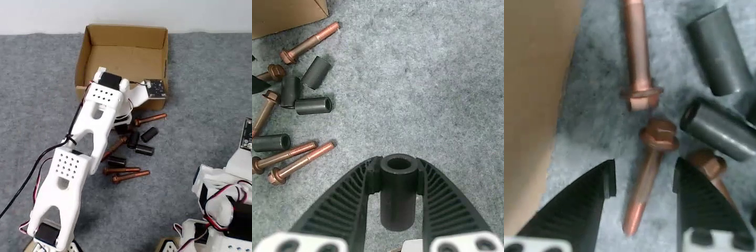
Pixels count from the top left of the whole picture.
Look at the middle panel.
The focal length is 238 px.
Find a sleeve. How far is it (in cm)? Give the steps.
Pixel: (397, 199)
Endpoints: (401, 153), (401, 231)
Apparent size = 231 − 153 = 78 px
Physical size ≈ 4.2 cm
Depth = focal length × physical size / apparent size = 238 × 4.2 / 78 = 12.8 cm
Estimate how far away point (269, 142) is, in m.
0.25
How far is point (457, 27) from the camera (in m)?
0.27
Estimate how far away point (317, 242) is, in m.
0.07
